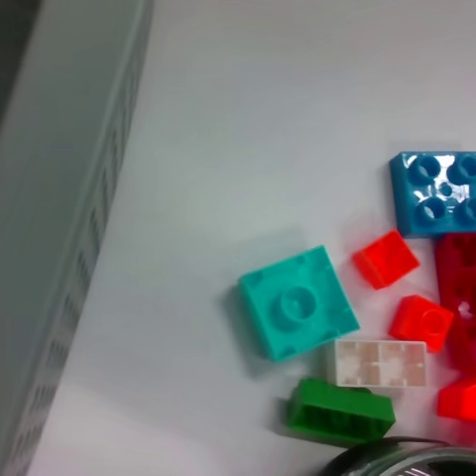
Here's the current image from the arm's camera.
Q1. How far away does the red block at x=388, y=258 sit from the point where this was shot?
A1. 21.1 cm

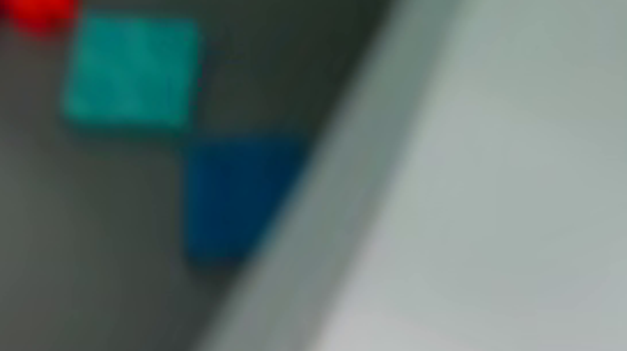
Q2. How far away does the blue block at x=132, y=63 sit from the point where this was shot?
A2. 37.4 cm

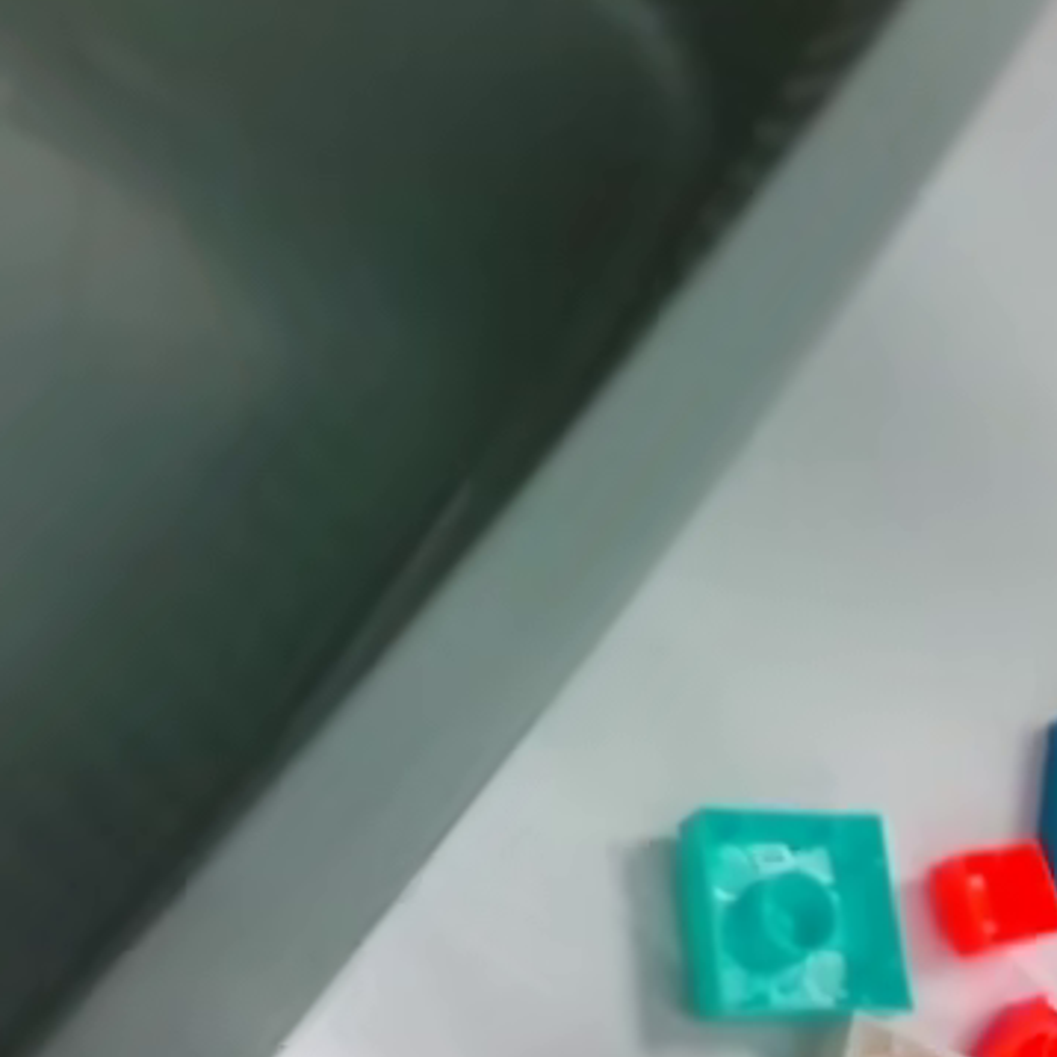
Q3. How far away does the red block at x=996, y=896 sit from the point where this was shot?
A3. 28.5 cm

